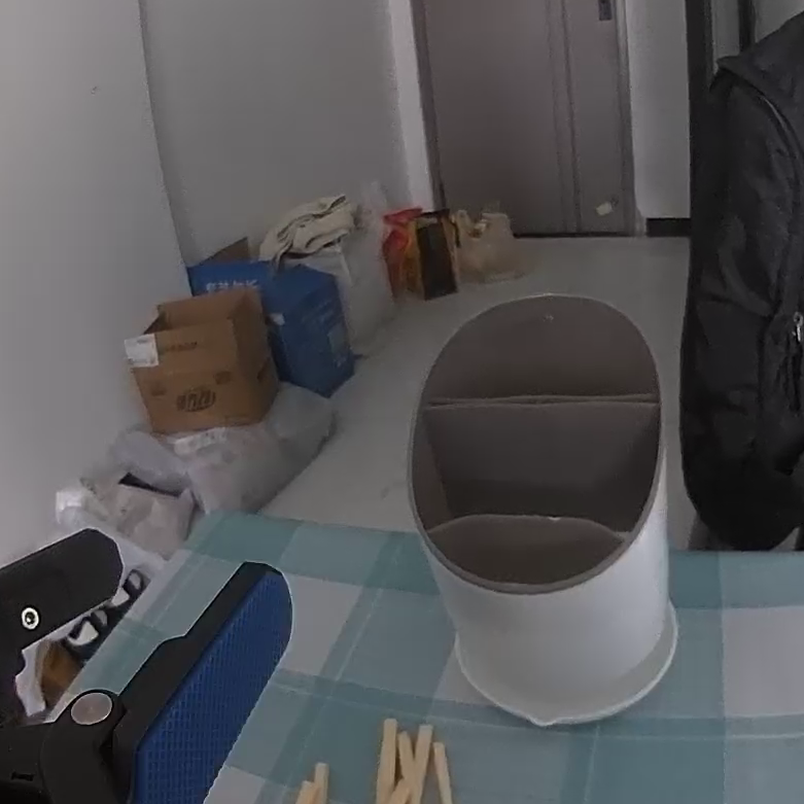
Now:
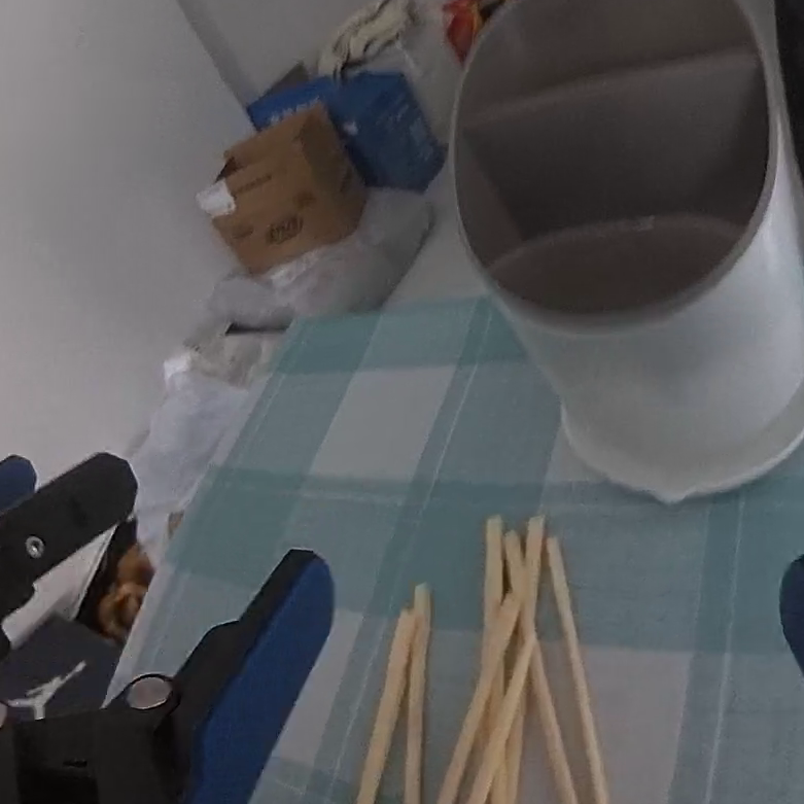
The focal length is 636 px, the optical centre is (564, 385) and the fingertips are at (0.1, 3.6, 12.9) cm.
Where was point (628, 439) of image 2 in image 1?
[511, 675]
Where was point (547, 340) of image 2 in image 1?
[457, 588]
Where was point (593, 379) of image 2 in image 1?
[489, 625]
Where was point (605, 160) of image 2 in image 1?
[528, 458]
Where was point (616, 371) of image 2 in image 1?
[509, 623]
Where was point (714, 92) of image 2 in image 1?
[621, 423]
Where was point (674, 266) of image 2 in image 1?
[569, 553]
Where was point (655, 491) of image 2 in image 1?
[528, 716]
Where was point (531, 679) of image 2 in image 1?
out of view
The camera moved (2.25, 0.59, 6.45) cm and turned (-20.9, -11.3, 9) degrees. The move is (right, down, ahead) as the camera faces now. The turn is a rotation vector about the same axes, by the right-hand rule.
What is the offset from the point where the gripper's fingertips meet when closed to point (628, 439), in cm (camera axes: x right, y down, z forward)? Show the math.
Match in image 1: (511, 675)
Lens distortion: large, but it has little effect on this depth
Without the rotation = (511, 675) rotated by (20.9, 11.3, -9) degrees = (662, 421)
Shift in x = 662 - 628 = 34 px
Pixels from centre = 662 - 564 = 98 px
Depth = (focal length * move right - pixels from centre * move ahead) / shift = (636 * 2.25 - 98 * 6.45) / 34 = (1431 - 632.1) / 34 = 798.9 / 34 = 23.5 cm
Right of the camera = (x - centre x) * depth / focal length = (628 - 564) * 23.5 / 636 = 2.4 cm
Down from the camera = (y - centre y) * depth / focal length = (439 - 385) * 23.5 / 636 = 2.0 cm
From the fingertips = (right, down, depth) - fingertips = (2.4, 2.0, 23.5) - (0.1, 3.6, 12.9) = (2.3, -1.6, 10.6) cm
Between the fingers? no
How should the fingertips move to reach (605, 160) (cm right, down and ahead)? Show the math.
Match in image 1: (528, 458)
Lens distortion: too large to triangulate
Depth ≈ 21.3 cm
Right of the camera ≈ 1.5 cm
Down from the camera ≈ -7.9 cm
From the fingertips = (right, down, depth) - fingertips = (1.5, -7.9, 21.3) - (0.1, 3.6, 12.9) = (1.4, -11.5, 8.4) cm
Between the fingers? no
